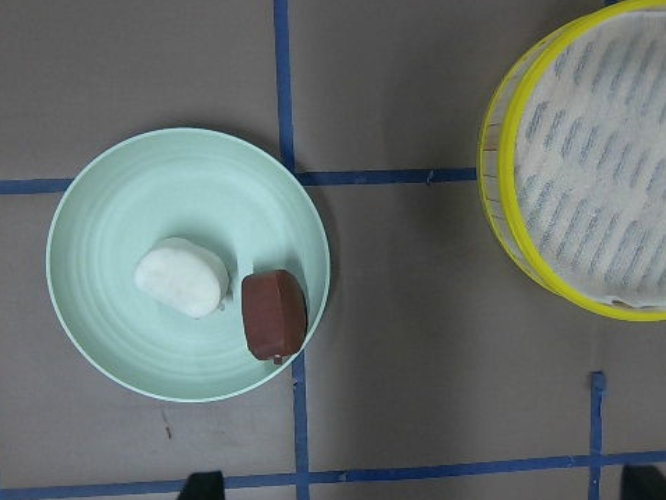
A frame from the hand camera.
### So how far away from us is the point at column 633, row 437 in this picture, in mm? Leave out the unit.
521

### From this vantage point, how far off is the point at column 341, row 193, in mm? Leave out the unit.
489

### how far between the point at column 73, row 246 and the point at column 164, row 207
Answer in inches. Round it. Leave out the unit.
3

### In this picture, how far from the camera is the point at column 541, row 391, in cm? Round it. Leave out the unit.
51

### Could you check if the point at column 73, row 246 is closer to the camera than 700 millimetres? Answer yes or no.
yes

